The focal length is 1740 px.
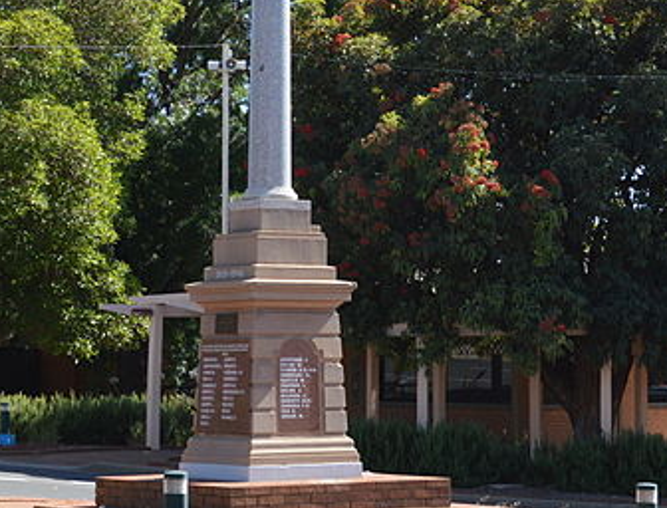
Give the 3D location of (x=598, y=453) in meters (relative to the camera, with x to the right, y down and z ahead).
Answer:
(4.34, 3.27, 28.60)

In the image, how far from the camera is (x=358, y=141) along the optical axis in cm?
2993

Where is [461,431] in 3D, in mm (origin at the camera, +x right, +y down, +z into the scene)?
(2198, 3046, 29936)

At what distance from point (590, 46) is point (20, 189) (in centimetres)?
1268

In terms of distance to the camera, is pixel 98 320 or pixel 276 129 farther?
pixel 98 320

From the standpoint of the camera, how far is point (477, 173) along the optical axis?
91.6 ft

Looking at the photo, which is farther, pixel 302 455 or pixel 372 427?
pixel 372 427

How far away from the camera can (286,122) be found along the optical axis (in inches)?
670

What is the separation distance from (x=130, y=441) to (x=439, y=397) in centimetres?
741

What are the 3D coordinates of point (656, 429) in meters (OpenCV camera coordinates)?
(6.90, 3.76, 37.33)

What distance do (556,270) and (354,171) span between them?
3959mm

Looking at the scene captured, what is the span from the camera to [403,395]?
3695 centimetres

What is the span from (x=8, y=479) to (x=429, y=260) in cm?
769

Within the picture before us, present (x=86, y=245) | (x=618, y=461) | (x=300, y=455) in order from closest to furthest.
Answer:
(x=300, y=455)
(x=618, y=461)
(x=86, y=245)

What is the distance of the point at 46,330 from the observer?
38.8 metres

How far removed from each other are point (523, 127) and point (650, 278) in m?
3.75

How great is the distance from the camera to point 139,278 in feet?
145

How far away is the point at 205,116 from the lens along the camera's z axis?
4355 centimetres

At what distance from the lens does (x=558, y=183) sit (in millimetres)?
28574

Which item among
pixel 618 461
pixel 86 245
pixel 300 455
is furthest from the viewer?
pixel 86 245

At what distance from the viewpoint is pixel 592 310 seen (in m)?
28.5

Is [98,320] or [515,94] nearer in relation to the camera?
[515,94]

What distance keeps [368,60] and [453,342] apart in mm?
5545
